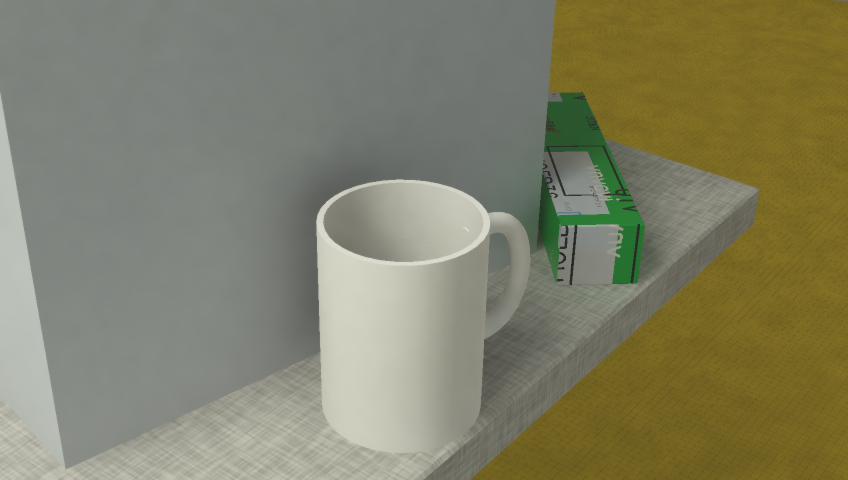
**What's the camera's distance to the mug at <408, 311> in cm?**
51.7cm

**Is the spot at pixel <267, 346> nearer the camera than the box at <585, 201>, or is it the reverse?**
the spot at pixel <267, 346>

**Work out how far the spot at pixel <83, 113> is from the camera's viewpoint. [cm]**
47.7cm

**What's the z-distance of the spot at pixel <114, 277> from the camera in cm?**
51.9cm

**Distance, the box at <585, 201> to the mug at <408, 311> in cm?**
20.3cm

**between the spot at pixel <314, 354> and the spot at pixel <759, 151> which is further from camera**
the spot at pixel <759, 151>

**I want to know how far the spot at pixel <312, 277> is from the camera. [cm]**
59.8cm

